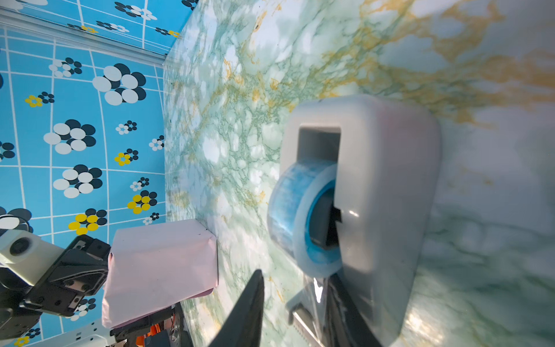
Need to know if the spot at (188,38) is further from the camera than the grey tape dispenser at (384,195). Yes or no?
Yes.

